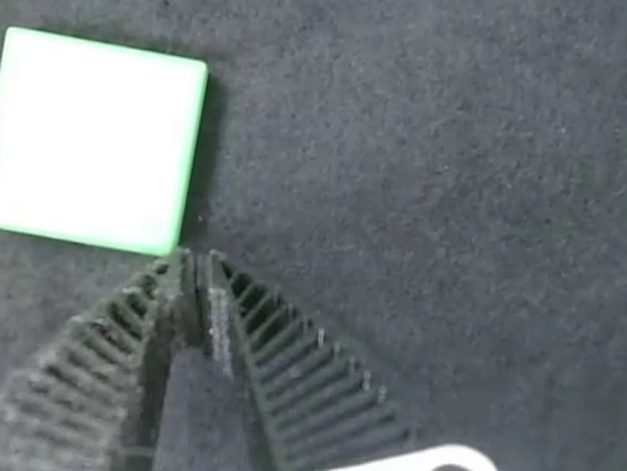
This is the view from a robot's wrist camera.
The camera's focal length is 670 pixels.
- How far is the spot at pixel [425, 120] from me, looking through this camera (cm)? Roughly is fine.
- 13 centimetres
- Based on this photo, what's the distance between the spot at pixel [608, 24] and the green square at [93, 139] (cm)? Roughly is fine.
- 10 centimetres
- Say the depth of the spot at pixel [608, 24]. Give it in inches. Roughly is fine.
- 5 inches
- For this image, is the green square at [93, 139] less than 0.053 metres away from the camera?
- no
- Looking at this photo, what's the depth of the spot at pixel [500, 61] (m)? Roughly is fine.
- 0.13 metres
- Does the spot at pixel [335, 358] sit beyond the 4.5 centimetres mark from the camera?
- yes
